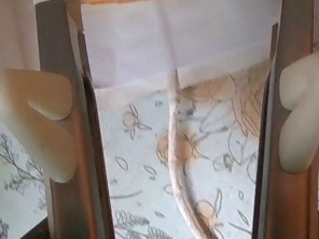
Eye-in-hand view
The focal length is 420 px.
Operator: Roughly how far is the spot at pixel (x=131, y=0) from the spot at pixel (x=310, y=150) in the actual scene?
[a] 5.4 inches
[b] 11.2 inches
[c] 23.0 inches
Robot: a
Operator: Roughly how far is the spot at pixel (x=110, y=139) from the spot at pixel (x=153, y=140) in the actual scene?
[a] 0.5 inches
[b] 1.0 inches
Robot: b
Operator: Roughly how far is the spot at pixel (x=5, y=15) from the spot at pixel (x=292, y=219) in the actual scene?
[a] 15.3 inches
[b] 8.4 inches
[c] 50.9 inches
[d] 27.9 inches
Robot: b
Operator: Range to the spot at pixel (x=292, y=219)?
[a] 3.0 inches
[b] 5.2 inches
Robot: a
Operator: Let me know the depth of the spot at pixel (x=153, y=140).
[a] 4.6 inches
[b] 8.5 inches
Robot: b
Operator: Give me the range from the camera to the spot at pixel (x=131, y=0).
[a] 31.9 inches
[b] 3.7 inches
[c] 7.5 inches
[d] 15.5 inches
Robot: c
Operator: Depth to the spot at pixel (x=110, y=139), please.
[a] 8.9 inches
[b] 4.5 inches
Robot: a
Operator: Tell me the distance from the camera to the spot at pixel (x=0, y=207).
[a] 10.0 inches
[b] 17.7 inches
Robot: a
